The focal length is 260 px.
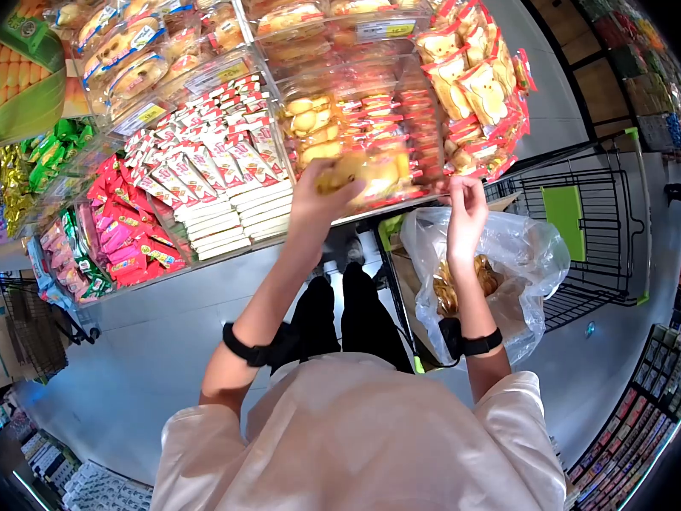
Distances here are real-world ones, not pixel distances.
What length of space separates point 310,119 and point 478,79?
0.27m

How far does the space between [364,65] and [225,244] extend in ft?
1.28

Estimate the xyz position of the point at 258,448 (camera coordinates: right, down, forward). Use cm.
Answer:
(-6.8, 16.8, 17.3)

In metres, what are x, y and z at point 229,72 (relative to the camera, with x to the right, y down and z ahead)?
(-0.132, -0.225, 0.242)

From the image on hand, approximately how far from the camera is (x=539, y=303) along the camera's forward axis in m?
0.50

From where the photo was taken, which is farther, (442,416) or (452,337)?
(452,337)

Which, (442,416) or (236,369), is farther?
(236,369)

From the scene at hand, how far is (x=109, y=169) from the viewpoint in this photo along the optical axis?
11.12 inches

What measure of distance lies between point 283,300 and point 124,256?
1.301ft

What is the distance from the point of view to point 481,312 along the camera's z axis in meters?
0.31

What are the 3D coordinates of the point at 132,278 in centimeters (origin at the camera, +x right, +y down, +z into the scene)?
(-44.0, 4.8, 42.5)

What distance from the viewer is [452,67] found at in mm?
228

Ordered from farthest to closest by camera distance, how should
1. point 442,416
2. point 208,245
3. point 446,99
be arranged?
point 208,245, point 446,99, point 442,416

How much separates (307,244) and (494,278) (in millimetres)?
720

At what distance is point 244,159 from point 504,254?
0.55 metres

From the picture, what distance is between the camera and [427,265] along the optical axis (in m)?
0.48

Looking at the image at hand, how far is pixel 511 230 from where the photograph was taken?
1.613 ft

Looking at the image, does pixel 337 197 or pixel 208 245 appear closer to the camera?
pixel 337 197

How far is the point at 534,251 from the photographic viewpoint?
1.566 ft

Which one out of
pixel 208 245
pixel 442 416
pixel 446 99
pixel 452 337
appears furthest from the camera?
pixel 208 245

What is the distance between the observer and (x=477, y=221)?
0.30 m

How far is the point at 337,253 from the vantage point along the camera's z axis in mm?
1331

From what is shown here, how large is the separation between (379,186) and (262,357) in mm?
252
